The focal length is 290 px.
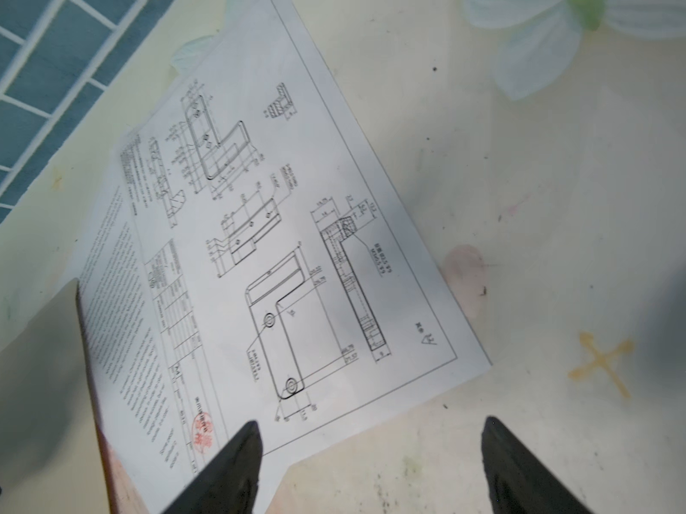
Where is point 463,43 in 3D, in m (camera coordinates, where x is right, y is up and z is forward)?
(0.064, 0.105, 0.150)

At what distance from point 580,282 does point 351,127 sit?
139 mm

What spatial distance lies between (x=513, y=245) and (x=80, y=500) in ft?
1.203

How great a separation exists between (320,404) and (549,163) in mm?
160

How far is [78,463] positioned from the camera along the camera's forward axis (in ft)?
0.824

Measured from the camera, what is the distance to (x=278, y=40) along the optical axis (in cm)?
21.5

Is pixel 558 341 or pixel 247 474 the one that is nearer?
pixel 247 474

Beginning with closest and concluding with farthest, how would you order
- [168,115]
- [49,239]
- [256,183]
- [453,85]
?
[453,85], [256,183], [168,115], [49,239]

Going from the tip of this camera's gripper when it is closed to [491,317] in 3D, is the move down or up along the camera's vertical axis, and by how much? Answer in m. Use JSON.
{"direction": "up", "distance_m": 0.028}

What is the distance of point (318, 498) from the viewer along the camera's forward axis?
6.00 inches

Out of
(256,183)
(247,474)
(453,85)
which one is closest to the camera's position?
(247,474)

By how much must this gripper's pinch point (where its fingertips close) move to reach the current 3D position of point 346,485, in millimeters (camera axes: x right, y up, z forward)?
(-5, -57, 54)

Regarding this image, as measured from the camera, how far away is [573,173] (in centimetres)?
11.9

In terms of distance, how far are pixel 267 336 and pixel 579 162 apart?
18.3 cm

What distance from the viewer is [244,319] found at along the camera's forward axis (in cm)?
19.4

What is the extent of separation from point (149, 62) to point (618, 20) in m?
0.353

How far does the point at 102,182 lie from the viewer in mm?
303

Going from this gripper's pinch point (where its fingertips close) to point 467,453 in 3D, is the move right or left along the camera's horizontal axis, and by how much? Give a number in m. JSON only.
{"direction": "right", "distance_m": 0.049}

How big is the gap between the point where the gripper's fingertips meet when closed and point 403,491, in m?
0.069

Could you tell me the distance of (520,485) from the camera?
6.3cm

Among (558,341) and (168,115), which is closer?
(558,341)

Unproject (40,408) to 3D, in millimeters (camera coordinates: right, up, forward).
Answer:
(-279, -132, 288)

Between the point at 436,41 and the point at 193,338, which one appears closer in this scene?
the point at 436,41

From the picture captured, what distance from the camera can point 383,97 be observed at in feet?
0.553

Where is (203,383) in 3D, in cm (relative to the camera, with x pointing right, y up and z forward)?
(-9.4, -8.1, 20.2)

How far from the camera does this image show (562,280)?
0.115 meters

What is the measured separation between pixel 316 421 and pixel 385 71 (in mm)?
191
